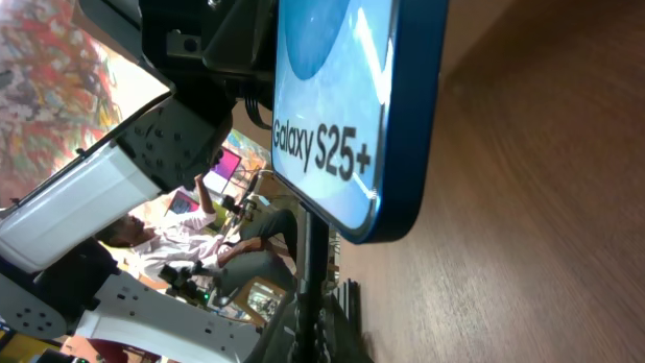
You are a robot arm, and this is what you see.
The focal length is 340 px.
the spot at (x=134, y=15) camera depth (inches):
8.6
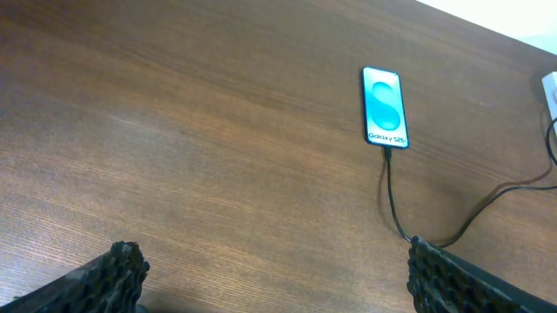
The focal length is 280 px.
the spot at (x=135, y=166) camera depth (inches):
14.2
